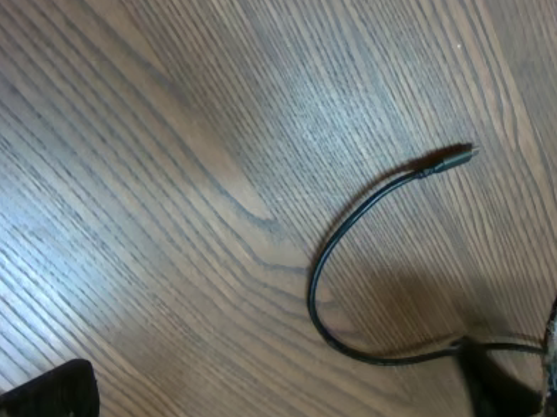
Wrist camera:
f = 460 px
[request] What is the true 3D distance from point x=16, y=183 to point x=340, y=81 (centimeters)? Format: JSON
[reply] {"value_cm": 16.9}
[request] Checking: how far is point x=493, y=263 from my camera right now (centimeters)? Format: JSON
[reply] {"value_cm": 29.8}
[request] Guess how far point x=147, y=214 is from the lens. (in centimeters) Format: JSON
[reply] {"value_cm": 25.3}
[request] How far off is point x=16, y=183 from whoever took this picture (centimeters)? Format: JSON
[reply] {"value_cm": 23.9}
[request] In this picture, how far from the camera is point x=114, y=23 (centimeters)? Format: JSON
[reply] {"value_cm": 22.2}
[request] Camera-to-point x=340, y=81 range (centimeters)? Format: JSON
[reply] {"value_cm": 24.4}
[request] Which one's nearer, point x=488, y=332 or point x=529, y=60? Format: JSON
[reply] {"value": "point x=529, y=60"}
